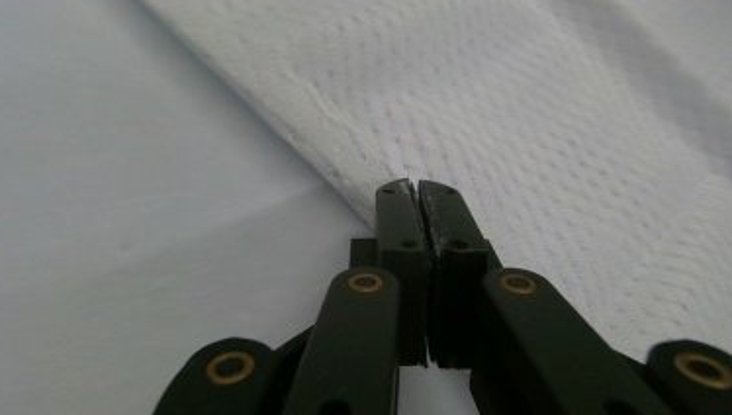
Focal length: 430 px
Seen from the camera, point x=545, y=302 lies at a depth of 6.7 centimeters.
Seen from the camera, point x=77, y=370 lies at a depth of 9.0 centimeters.
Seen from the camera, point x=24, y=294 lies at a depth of 9.2 centimeters.
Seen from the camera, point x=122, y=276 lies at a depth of 9.8 centimeters.
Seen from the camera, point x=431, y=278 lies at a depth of 8.1 centimeters.
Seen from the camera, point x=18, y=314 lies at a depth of 9.1 centimeters.
